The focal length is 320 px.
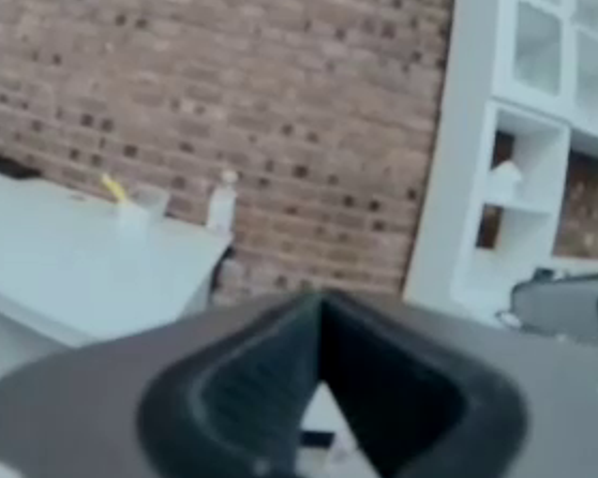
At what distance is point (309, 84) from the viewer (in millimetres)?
904

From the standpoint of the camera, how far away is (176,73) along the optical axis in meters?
0.868

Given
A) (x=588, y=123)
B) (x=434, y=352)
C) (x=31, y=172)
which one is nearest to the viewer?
(x=434, y=352)

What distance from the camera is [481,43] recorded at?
68.7cm

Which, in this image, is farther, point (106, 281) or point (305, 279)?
point (305, 279)

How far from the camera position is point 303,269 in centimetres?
105.0

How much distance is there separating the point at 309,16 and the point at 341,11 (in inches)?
4.32

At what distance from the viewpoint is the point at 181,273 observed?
0.619 meters

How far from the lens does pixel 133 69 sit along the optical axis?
2.803 ft

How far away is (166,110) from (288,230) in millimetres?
530

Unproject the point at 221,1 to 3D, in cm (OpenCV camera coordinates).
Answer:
(-25.9, -72.8, 81.4)

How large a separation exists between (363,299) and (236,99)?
92.0 cm

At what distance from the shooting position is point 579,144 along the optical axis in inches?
34.72

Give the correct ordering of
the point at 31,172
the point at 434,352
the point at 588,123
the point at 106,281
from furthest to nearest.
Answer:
the point at 31,172
the point at 588,123
the point at 106,281
the point at 434,352

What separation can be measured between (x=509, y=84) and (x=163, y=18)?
3.416 feet

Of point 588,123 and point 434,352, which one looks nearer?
point 434,352

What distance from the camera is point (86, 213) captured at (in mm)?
773

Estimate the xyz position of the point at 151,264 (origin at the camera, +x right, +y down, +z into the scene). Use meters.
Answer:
(-0.282, 0.059, 0.616)

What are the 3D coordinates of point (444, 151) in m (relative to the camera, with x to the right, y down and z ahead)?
(0.429, -0.239, 0.870)

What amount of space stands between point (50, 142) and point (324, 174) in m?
0.912

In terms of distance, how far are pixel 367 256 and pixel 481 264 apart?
0.370m

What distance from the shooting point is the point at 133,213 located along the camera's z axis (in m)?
0.754

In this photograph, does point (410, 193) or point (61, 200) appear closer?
point (61, 200)
